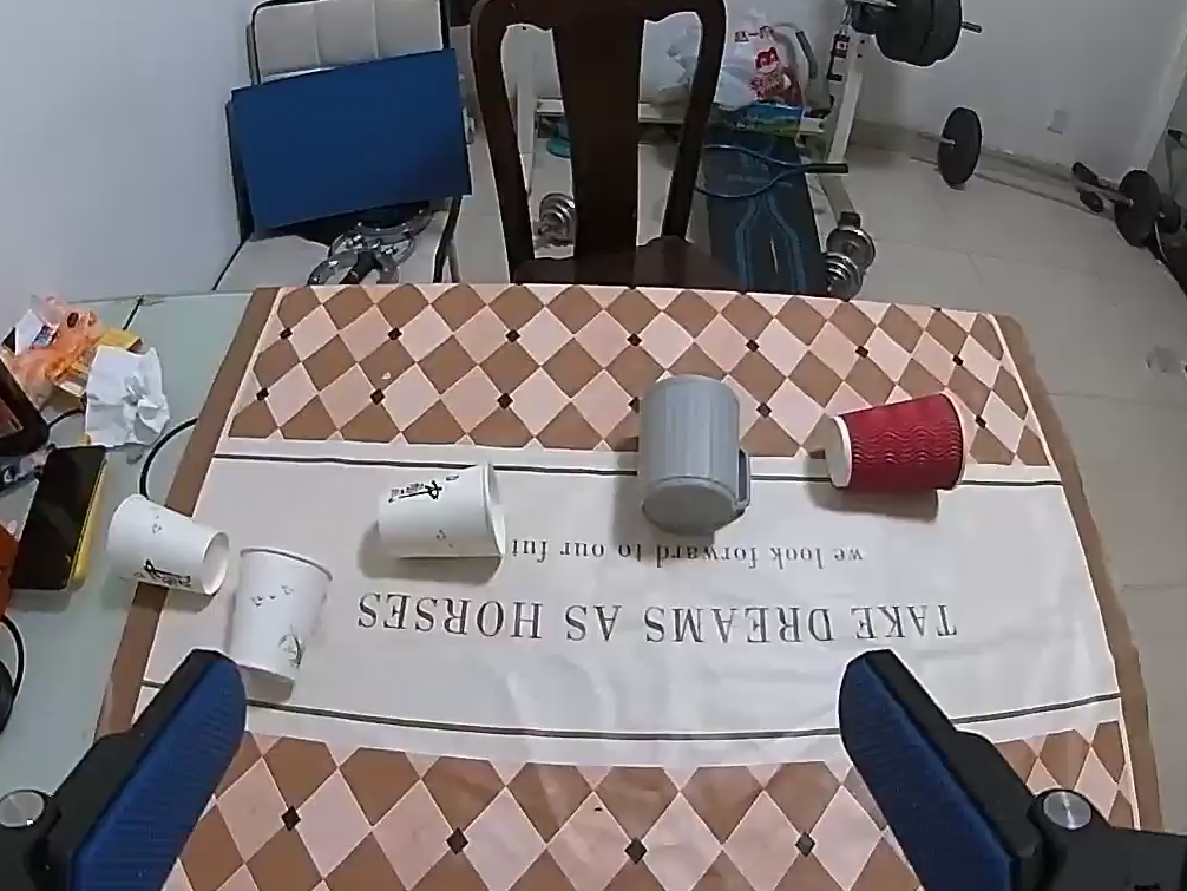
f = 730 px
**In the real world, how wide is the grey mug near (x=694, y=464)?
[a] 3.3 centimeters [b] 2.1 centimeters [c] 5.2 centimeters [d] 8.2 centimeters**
d

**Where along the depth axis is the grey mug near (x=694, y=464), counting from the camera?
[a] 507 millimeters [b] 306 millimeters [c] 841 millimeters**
a

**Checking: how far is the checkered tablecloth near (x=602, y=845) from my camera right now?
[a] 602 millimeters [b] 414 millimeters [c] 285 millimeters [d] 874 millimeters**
b

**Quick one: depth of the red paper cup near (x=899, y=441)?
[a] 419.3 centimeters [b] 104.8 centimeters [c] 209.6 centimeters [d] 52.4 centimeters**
d

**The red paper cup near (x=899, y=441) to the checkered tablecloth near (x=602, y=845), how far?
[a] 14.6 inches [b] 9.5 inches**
a

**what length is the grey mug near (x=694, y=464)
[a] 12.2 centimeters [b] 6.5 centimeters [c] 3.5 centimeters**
a

